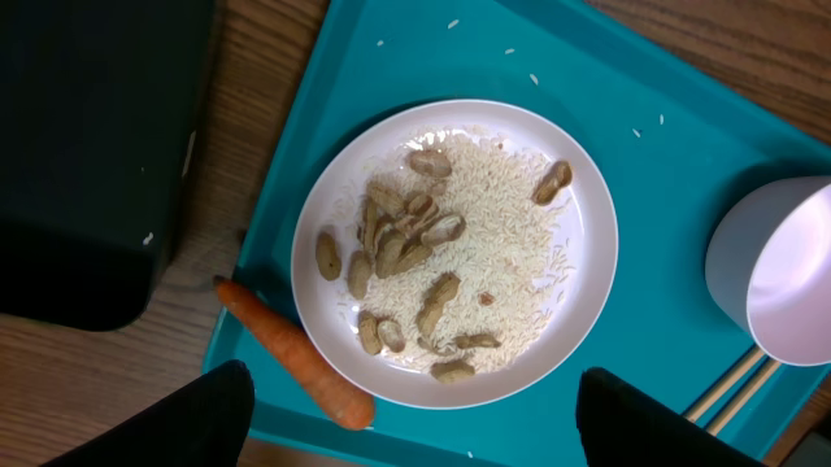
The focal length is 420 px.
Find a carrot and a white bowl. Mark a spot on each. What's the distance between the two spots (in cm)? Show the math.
Carrot: pixel (347, 404), depth ~ 24.6 cm
White bowl: pixel (408, 388), depth ~ 26.3 cm
Offset across the image ~ 3.5 cm
Depth offset = 26.3 - 24.6 = 1.7 cm
Distance = sqrt(offset across the image**2 + depth offset**2) = sqrt(3.5**2 + 1.7**2) = 3.9 cm
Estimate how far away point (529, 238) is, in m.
0.25
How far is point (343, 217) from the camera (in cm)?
23.2
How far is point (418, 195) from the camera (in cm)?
23.0
